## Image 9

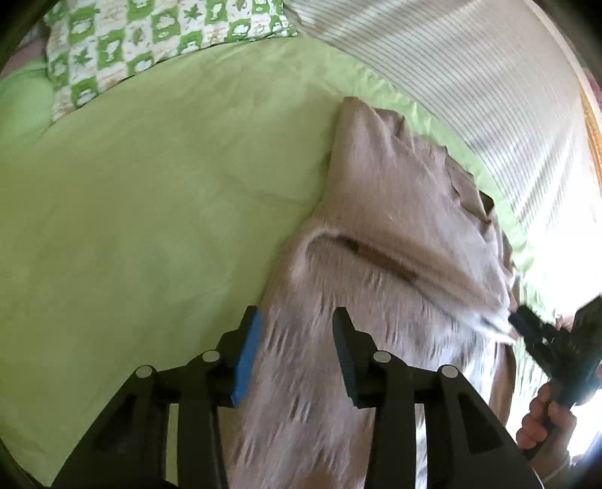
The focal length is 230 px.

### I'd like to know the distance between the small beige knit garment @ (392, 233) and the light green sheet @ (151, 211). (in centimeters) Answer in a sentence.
My estimate is 19.9 centimeters.

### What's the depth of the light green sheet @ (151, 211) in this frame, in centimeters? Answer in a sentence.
It's roughly 14.4 centimeters from the lens.

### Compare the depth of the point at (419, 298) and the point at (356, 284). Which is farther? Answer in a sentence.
It's the point at (419, 298).

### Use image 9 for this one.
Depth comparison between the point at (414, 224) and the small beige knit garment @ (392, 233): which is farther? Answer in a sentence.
The point at (414, 224) is further.

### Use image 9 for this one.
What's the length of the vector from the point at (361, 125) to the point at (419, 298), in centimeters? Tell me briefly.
19.8 centimeters

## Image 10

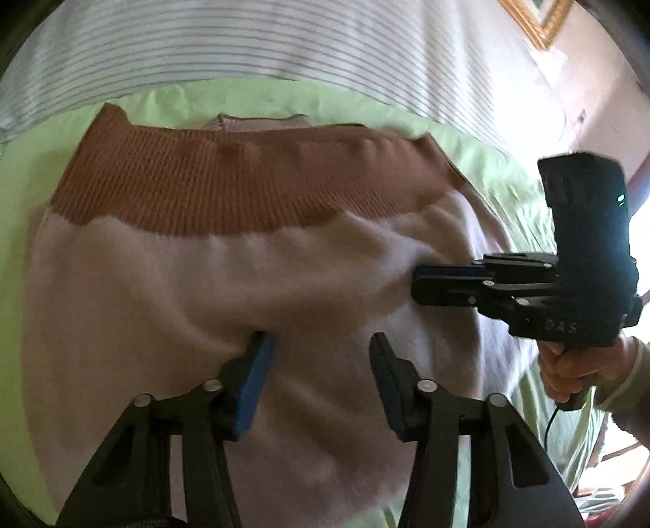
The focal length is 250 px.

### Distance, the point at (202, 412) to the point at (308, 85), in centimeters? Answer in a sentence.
They're about 29.8 centimeters apart.

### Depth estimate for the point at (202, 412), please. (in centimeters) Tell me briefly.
Somewhere near 6.0 centimeters.

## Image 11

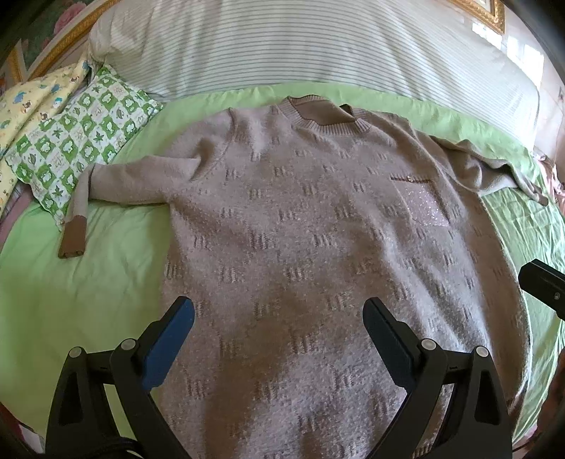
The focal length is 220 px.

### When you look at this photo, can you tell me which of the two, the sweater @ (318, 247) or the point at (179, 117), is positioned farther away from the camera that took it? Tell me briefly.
Looks like the point at (179, 117).

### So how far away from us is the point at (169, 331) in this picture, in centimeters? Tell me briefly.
Roughly 7.8 centimeters.

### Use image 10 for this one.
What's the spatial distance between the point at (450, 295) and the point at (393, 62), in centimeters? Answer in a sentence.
I'd say 30.4 centimeters.

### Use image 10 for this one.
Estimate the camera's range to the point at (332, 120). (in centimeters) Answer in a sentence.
It's roughly 24.3 centimeters from the lens.

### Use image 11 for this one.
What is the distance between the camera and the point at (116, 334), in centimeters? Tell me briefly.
About 18.4 centimeters from the camera.

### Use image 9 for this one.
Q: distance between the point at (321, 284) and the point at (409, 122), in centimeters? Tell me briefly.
30.1 centimeters

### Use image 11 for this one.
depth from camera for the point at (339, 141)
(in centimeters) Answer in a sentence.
The depth is 34.2 centimeters.

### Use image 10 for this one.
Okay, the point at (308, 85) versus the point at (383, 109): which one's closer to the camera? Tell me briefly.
the point at (308, 85)

